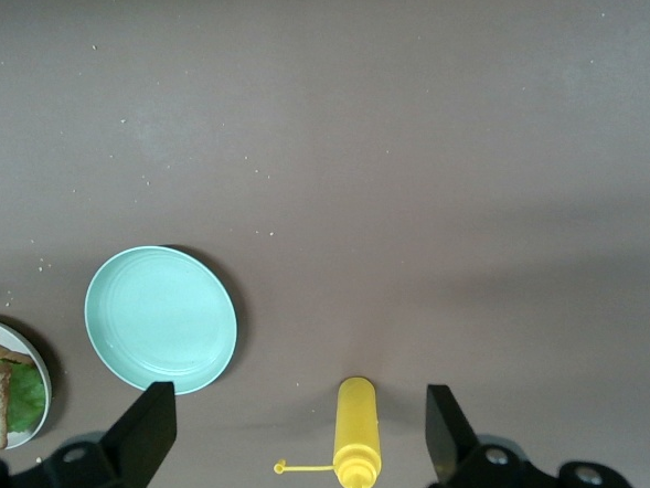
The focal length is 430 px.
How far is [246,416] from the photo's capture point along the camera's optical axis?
58.3 cm

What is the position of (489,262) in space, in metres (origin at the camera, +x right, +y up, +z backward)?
(0.194, -0.021, -0.498)

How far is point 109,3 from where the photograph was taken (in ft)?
1.60

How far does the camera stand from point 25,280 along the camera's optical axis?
0.58 m

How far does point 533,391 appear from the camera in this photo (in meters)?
0.53

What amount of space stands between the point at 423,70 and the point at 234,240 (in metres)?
0.30

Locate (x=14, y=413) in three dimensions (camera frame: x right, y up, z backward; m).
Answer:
(-0.430, -0.235, -0.599)

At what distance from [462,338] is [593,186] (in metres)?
0.23

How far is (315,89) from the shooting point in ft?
1.58

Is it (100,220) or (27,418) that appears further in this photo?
(27,418)

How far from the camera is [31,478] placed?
0.344ft

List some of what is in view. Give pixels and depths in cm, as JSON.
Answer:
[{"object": "yellow squeeze bottle", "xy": [355, 424], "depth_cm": 45.0}]

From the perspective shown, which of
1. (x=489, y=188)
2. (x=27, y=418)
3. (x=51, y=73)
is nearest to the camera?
(x=489, y=188)

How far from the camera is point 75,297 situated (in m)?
0.57

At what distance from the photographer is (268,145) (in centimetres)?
50.1

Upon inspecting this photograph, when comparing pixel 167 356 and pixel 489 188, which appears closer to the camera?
pixel 489 188

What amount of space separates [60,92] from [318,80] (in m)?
0.32

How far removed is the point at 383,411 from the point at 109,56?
552 mm
